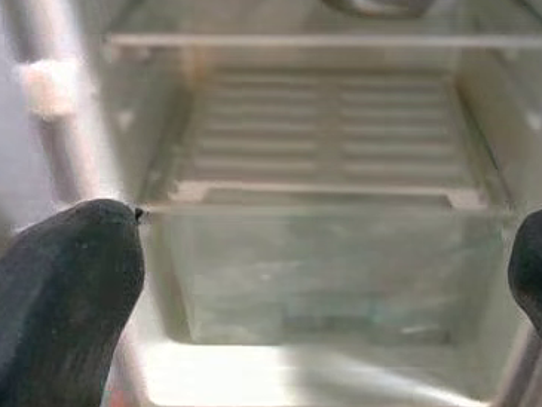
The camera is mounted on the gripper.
Let me know the depth of point [288, 278].
70.9 cm

Measure point [397, 284] to point [357, 82], straight line.
26.9 cm

Can you measure point [318, 381] to point [244, 281]?
15.8 cm

Is point [318, 381] nearer than 45 cm to the camera or not? Return a boolean.
false

How far are point [514, 367] and point [69, 45] from each other?
54.5 cm

Please verify whether the lens is less than 100 cm from point [397, 284]. Return a boolean.
true

